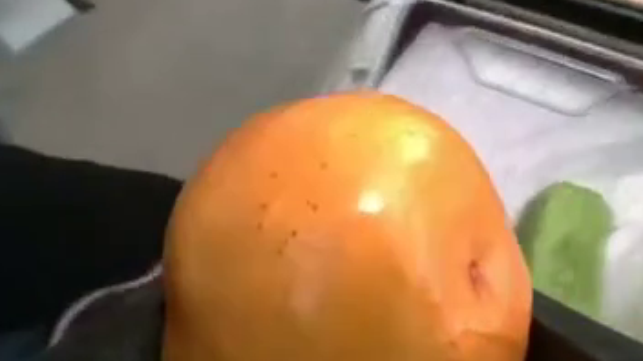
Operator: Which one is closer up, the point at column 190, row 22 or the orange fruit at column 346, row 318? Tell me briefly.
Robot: The orange fruit at column 346, row 318, it seems.
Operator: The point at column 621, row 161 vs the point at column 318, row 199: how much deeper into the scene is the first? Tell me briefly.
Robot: Looks like 33.7 centimeters.
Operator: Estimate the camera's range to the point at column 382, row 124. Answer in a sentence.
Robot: It's 8.9 centimeters away.
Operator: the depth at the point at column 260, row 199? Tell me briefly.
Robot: 8.2 centimeters.
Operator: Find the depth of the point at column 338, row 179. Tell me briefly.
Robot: 8.2 centimeters or so.
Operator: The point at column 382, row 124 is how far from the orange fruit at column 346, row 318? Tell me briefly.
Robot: About 2.9 centimeters, straight-line.
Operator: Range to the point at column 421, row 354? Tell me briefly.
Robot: Maybe 7.9 centimeters.
